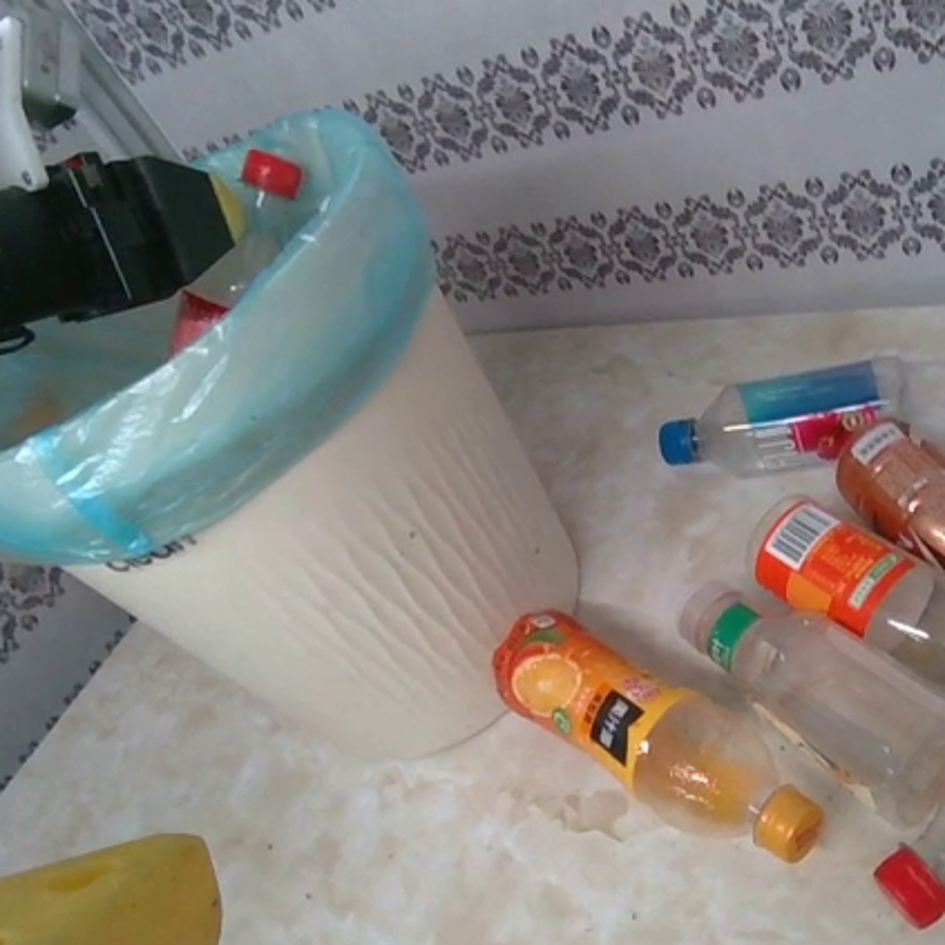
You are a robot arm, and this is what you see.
Q: Not the length, the width: how wide is the orange juice bottle at (653, 740)? Use a full sentence.
A: The width across the orange juice bottle at (653, 740) works out to 5.6 centimetres.
